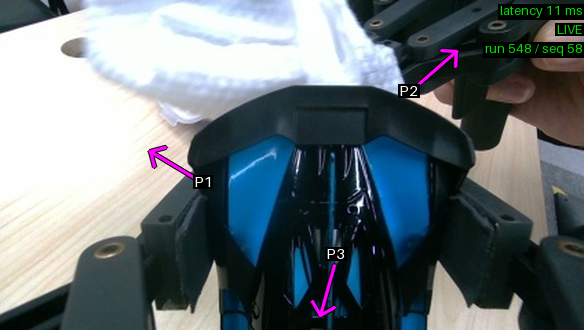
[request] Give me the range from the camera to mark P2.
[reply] 4.1 in.
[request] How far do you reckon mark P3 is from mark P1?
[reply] Close to 9.1 in.
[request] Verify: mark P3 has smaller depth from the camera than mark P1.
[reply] Yes.
